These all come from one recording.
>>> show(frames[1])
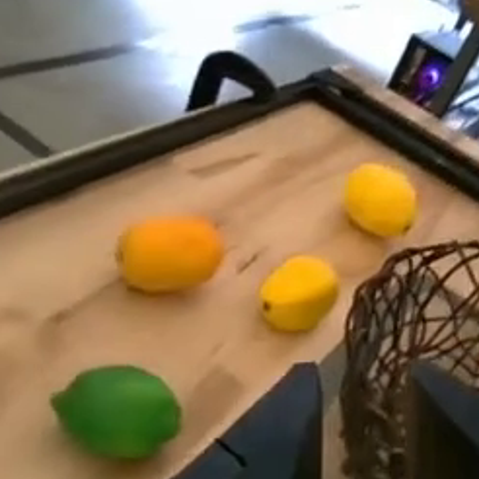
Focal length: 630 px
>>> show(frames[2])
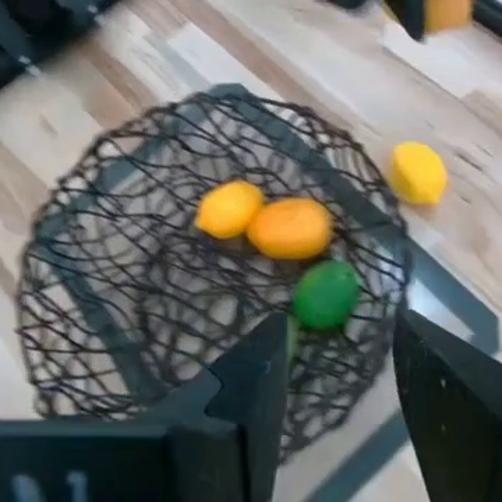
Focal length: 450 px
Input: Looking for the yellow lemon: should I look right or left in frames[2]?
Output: Right.
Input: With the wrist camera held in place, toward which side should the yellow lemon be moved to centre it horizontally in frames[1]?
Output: Left.
